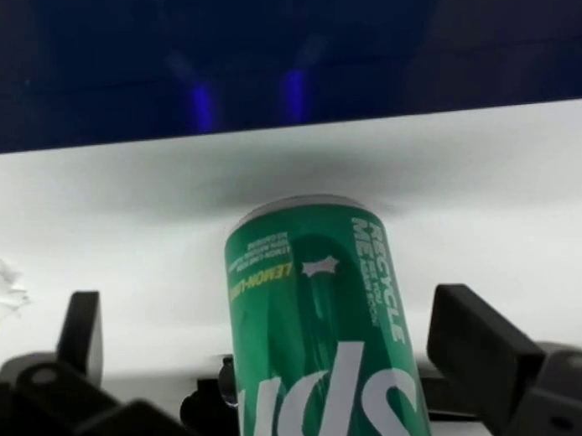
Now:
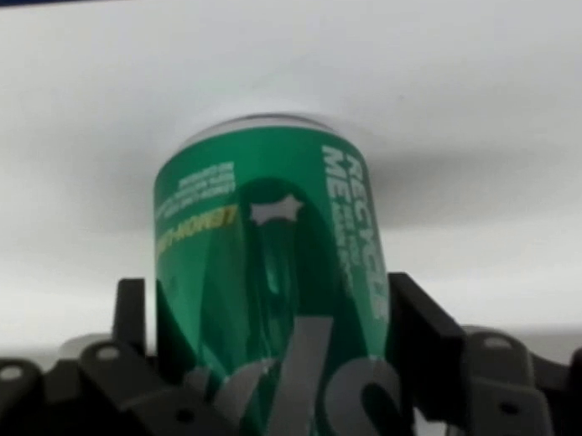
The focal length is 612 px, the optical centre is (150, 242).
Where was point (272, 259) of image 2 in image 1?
[316, 302]
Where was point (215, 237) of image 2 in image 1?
[275, 285]
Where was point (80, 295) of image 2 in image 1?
[149, 328]
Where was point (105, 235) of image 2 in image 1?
[177, 281]
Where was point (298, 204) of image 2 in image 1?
[335, 261]
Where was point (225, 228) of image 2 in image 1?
[284, 279]
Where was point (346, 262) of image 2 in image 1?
[372, 301]
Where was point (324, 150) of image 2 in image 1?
[353, 221]
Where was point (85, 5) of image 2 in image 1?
[189, 139]
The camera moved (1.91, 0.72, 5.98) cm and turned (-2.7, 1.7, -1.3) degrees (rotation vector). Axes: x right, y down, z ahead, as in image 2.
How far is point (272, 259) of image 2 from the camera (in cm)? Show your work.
In image 1: (316, 302)
Lens distortion: small
Without the rotation = (316, 302) rotated by (2.7, -1.7, 1.3) degrees = (295, 276)
Parallax in x = 295 - 272 = 23 px
Pixels from centre = 295 - 150 = 145 px
Depth = (focal length * move right - pixels from centre * move ahead) / parallax = (612 * 1.91 - 145 * 5.98) / 23 = (1168.92 - 867.1) / 23 = 301.82 / 23 = 13.1 cm
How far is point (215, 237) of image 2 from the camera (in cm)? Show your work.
In image 1: (275, 285)
Lens distortion: small
Without the rotation = (275, 285) rotated by (2.7, -1.7, 1.3) degrees = (255, 259)
Parallax in x = 255 - 215 = 40 px
Pixels from centre = 255 - 150 = 105 px
Depth = (focal length * move right - pixels from centre * move ahead) / parallax = (612 * 1.91 - 105 * 5.98) / 40 = (1168.92 - 627.9) / 40 = 541.02 / 40 = 13.5 cm
